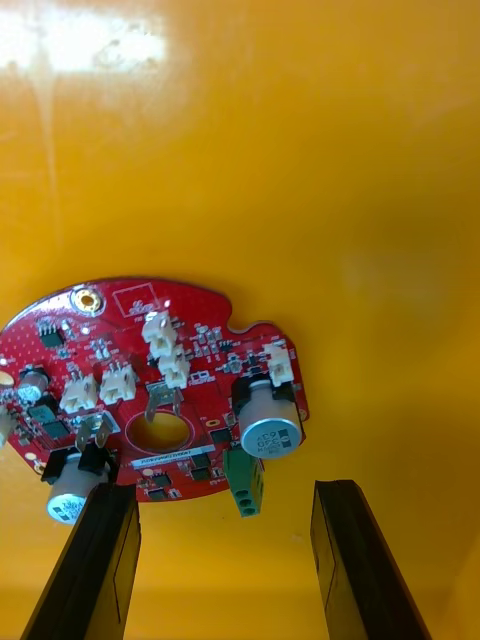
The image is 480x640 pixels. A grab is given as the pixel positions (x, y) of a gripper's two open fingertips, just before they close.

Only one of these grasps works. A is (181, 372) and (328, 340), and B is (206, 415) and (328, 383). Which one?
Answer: B

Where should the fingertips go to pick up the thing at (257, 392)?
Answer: [[195, 411], [334, 383]]

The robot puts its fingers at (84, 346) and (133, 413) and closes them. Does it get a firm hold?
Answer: Yes

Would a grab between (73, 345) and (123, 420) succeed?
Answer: Yes

